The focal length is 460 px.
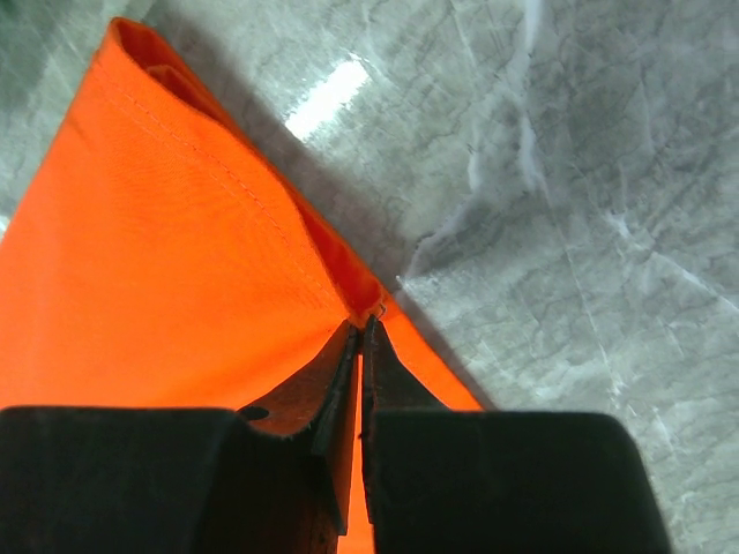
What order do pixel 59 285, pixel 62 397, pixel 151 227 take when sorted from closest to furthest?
pixel 151 227 < pixel 59 285 < pixel 62 397

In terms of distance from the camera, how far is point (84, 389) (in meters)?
0.237

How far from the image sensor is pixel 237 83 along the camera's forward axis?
13.7 cm

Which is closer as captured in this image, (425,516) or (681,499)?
(425,516)

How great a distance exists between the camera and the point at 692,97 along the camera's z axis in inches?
4.40

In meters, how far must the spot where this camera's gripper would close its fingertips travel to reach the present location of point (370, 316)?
0.005

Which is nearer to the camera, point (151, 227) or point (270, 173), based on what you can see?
point (270, 173)

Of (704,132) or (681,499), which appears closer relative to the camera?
(704,132)

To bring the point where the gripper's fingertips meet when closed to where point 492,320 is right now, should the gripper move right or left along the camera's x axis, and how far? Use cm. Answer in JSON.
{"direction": "right", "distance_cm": 4.6}

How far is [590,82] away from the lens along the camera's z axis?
115 millimetres

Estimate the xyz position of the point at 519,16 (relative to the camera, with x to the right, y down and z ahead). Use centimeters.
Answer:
(3.5, -6.4, 11.1)

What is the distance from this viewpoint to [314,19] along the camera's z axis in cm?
12.2

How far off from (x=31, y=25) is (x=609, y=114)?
0.175 metres

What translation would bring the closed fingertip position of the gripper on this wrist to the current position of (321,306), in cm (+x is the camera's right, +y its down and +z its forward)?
(-1.6, -0.7, 1.6)

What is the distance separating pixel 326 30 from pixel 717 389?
173 mm

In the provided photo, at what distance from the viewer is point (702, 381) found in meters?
0.155

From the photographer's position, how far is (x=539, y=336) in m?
0.161

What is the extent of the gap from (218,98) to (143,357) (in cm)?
12.9

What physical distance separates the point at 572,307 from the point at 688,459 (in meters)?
0.087

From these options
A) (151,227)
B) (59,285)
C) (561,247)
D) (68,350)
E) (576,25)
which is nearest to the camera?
(576,25)

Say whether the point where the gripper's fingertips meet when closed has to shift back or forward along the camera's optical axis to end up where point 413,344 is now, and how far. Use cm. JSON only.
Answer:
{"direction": "forward", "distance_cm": 2.2}

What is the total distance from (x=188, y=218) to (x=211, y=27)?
65 millimetres

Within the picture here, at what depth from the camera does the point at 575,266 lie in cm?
14.3

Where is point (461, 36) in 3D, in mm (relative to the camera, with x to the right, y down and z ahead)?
(21, -62, 116)

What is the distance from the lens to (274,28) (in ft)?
0.412

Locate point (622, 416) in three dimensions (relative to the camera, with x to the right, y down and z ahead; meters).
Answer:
(0.093, 0.054, 0.171)

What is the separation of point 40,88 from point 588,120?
6.91 inches
